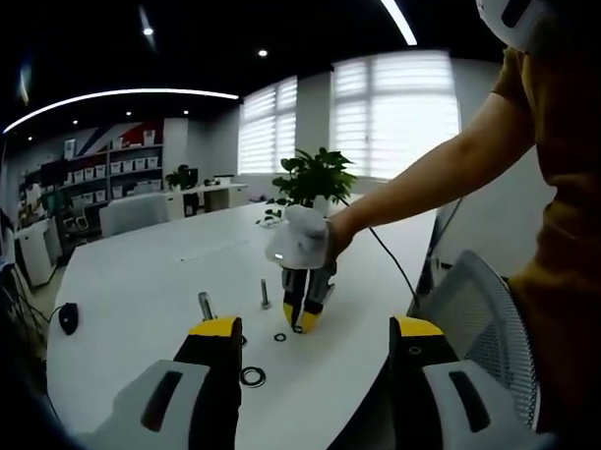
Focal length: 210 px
How far off is the surface at [399, 92] from the surface at [299, 252], in millimetres? No need to be exact. Write numbers in words.
Two thousand four hundred fifty millimetres
Quick one: how much further out is the surface at [414, 230] than the surface at [299, 252], in millimetres? No need to be exact. Write numbers in words.
Six hundred sixty-four millimetres
Who is nearer to the camera, the surface at [352, 291] or the surface at [399, 92]?
The surface at [352, 291]
i need the depth for the surface at [135, 166]
Measure in millimetres. No need to be exact. Write numbers in words.
Three thousand fifty-one millimetres
In terms of depth, which comes first from the camera: the surface at [208, 246] or the surface at [377, 102]?
The surface at [208, 246]
